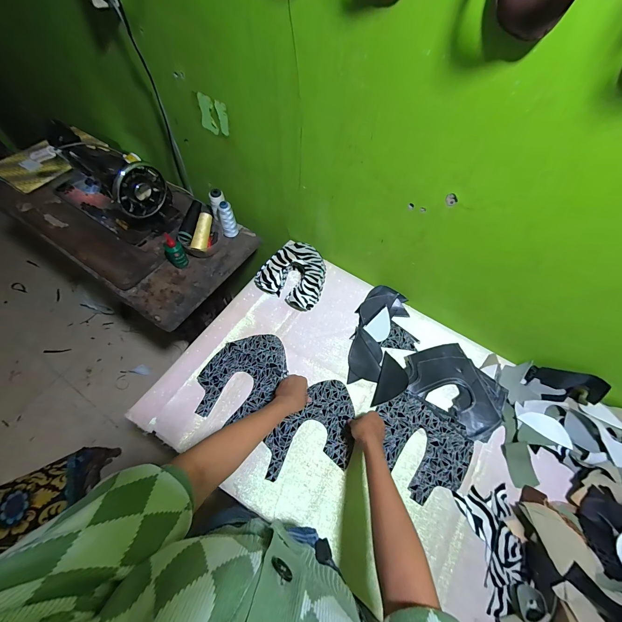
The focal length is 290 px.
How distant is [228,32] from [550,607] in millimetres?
1168

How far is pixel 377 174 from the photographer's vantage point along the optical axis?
57.6cm

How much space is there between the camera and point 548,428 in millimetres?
637

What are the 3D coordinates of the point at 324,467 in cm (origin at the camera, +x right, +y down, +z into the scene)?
(2.8, 32.9, 61.4)

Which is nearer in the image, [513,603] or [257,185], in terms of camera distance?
[513,603]

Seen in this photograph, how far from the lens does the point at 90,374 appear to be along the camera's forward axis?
4.766ft

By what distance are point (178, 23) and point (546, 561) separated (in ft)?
4.05

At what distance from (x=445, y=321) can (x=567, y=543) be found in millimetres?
475

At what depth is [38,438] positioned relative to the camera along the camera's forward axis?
1333 millimetres

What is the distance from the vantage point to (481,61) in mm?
368

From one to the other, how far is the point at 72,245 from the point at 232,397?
646mm

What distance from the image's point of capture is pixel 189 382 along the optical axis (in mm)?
684

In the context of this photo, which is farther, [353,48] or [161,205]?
[161,205]

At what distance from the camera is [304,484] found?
0.60 m

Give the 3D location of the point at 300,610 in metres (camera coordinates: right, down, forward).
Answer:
(-0.008, 0.240, 0.234)

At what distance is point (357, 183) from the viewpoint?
619 millimetres

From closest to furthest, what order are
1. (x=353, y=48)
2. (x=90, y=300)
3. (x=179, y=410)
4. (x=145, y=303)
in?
(x=353, y=48)
(x=179, y=410)
(x=145, y=303)
(x=90, y=300)

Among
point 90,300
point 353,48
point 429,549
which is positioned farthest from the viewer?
point 90,300

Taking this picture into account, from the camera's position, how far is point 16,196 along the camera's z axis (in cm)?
92.5

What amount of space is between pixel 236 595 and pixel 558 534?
599 millimetres

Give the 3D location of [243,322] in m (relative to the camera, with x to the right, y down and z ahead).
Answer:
(-0.175, 0.031, 0.752)

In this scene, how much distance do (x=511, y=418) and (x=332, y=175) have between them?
67.1 centimetres

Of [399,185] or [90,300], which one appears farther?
[90,300]
